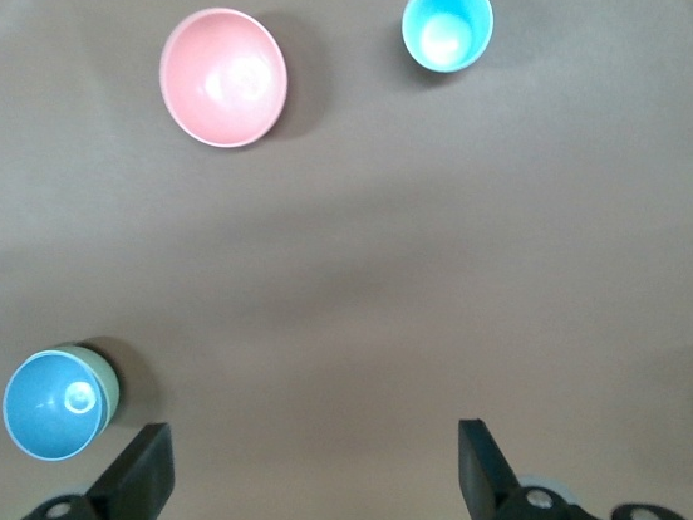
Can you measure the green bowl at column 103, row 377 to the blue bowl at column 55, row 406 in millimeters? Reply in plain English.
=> From the green bowl at column 103, row 377 to the blue bowl at column 55, row 406 it is 94 mm.
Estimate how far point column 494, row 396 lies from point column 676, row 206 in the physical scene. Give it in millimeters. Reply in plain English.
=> distance from point column 676, row 206 to point column 494, row 396 is roughly 287 mm
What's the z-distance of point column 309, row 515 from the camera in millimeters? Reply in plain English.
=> The depth of point column 309, row 515 is 682 mm.
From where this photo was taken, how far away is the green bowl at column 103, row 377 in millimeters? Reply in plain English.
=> The green bowl at column 103, row 377 is at a depth of 621 mm.
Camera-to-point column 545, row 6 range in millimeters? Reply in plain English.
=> From the lens, point column 545, row 6 is about 465 mm away.
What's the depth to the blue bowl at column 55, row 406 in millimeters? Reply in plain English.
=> Looking through the camera, the blue bowl at column 55, row 406 is about 649 mm away.
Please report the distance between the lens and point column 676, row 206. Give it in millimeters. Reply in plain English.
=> Point column 676, row 206 is at a depth of 491 mm.
